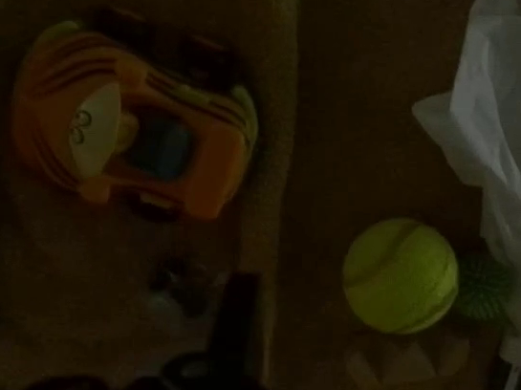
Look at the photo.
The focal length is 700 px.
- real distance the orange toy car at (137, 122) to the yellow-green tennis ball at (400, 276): 6 inches
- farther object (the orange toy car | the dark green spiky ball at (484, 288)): the dark green spiky ball
